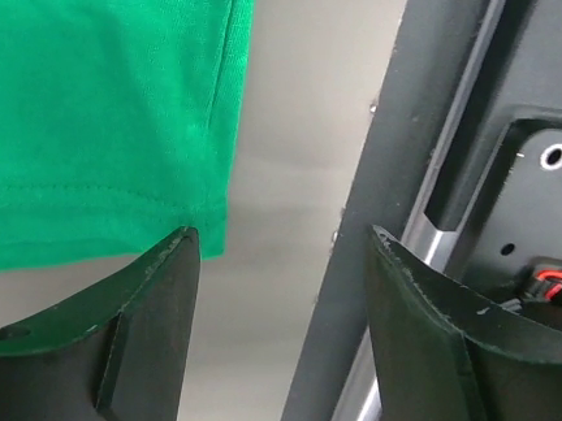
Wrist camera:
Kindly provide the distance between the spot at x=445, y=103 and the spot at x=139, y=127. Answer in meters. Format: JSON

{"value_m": 0.109}

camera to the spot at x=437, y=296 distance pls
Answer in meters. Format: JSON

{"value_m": 0.093}

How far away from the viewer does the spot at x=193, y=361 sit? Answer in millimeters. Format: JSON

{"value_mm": 208}

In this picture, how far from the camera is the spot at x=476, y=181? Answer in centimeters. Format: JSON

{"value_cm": 18.4}

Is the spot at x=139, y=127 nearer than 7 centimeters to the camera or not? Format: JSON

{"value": false}

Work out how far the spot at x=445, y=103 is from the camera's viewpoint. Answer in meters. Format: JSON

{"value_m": 0.184}

